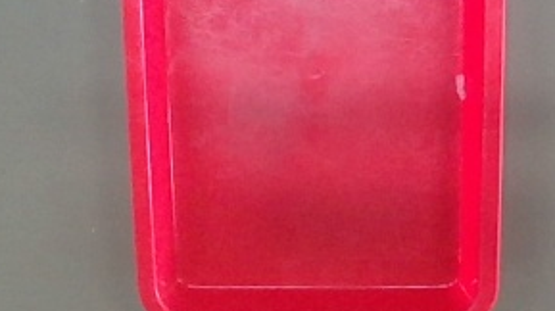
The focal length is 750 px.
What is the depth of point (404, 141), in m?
0.550
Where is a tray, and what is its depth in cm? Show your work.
Position in the image: (315, 12)
Edge pixels: (129, 101), (502, 101)
Apparent size = 502 - 129 = 373 px
Physical size ≈ 26.2 cm
Depth = focal length * physical size / apparent size = 750 * 26.2 / 373 = 52.7 cm
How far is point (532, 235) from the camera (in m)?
0.560
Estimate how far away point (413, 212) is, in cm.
55.7
